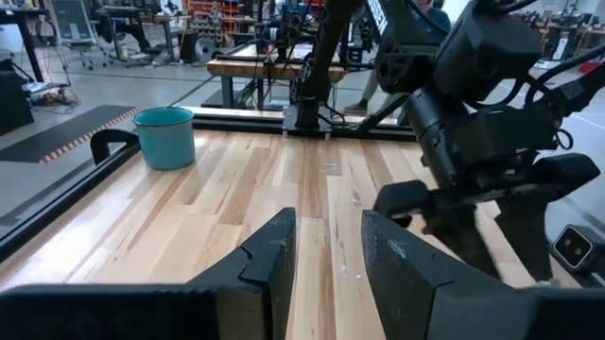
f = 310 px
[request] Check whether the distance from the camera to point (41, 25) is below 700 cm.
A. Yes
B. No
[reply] A
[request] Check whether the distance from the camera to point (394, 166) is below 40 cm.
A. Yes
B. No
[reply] B
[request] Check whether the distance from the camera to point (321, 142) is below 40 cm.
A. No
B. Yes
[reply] A
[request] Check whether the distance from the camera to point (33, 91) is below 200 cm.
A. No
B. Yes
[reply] A
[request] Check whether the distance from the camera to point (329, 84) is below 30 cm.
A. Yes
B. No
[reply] B
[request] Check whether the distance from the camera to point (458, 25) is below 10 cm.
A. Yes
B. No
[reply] B
